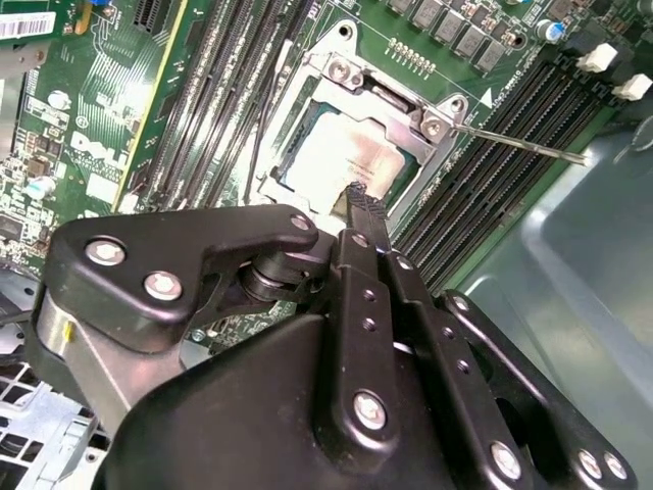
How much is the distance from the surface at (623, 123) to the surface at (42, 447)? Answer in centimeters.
I get 33.0 cm.
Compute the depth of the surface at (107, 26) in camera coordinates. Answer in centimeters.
That's 15.7 cm.
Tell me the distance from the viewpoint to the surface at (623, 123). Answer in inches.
Around 6.8 in.
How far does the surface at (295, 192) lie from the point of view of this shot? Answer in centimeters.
I'd say 18.6 cm.
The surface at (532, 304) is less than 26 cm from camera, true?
Yep
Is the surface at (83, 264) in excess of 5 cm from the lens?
Yep
